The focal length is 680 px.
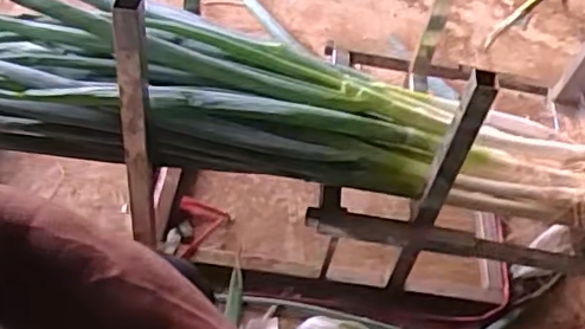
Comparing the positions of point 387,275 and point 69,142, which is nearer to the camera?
point 69,142

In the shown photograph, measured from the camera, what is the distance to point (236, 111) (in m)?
0.782

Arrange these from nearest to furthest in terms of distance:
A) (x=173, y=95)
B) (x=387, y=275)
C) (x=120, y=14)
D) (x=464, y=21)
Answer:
(x=120, y=14) → (x=173, y=95) → (x=387, y=275) → (x=464, y=21)

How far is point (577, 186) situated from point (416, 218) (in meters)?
0.207

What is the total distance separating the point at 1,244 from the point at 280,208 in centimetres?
73.1

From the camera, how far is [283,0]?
1.450m

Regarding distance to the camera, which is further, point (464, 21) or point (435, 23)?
point (464, 21)

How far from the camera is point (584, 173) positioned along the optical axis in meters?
0.858

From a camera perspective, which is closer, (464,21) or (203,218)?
(203,218)

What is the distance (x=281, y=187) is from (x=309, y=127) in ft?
1.004

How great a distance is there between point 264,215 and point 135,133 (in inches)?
14.54

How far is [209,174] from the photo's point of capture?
1107 millimetres

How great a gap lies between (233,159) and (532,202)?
0.379m

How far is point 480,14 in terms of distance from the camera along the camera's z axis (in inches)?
58.22

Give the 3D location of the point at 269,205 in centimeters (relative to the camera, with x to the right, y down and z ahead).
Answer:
(-3.7, 6.5, 108.3)

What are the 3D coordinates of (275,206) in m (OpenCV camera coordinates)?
(-0.027, 0.067, 1.083)

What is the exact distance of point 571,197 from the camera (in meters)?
0.836

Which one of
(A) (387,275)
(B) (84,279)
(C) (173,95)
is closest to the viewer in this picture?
(B) (84,279)

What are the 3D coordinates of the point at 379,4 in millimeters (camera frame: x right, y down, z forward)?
(190, -350, 1467)

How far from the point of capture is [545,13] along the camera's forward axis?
4.932 ft

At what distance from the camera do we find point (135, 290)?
0.372 meters

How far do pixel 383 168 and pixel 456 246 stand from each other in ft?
0.453

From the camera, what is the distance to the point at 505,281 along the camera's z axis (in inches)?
39.39
